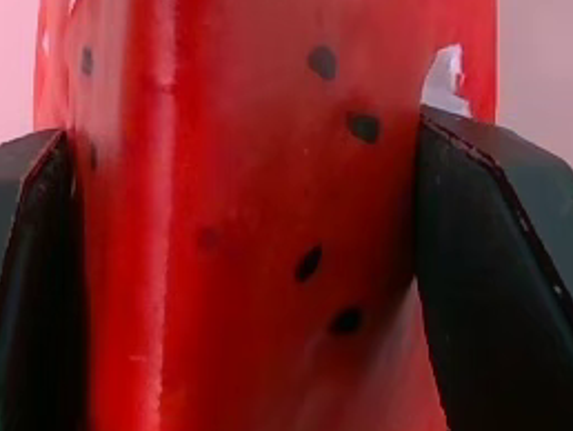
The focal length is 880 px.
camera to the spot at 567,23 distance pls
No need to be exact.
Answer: Around 16 centimeters
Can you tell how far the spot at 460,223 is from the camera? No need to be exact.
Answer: Around 9 centimeters
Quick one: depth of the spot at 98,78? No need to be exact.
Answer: Around 8 centimeters
